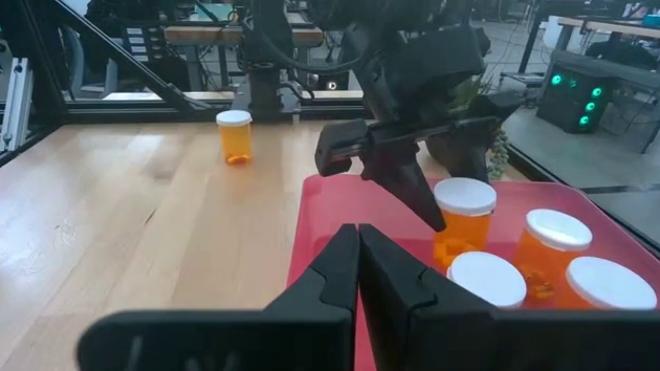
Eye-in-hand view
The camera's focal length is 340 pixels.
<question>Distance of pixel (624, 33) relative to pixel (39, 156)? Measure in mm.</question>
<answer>3760 mm</answer>
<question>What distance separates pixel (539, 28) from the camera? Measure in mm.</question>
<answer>3690 mm</answer>
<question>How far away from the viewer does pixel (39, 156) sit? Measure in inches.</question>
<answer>18 in</answer>
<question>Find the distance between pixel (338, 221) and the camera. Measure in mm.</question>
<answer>334 mm</answer>
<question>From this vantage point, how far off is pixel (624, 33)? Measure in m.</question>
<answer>2.70 m</answer>
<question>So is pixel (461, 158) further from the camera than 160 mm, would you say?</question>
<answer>Yes</answer>
